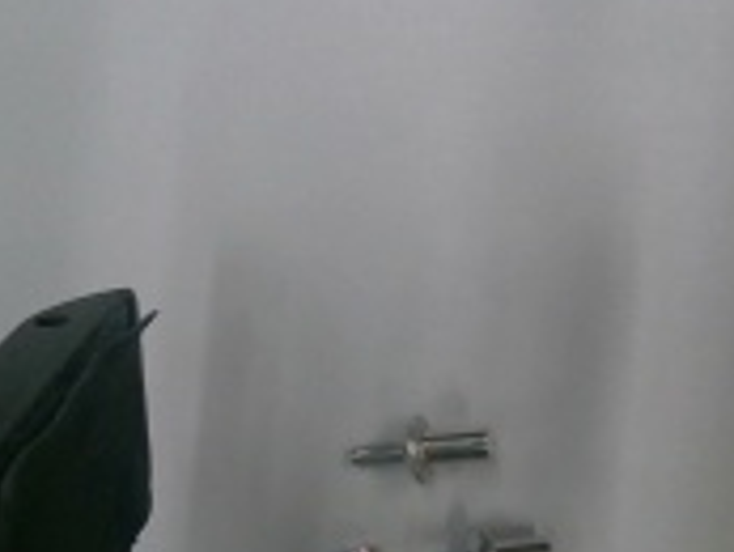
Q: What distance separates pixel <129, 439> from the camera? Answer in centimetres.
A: Roughly 8.8cm from the viewpoint.
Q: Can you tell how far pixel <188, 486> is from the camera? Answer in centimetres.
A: 12.8cm.
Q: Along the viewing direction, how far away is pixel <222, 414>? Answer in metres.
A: 0.128m, roughly.
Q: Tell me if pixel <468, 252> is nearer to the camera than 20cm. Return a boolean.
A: true
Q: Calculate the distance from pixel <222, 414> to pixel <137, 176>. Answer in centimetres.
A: roughly 3.5cm
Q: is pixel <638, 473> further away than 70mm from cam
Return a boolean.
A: true
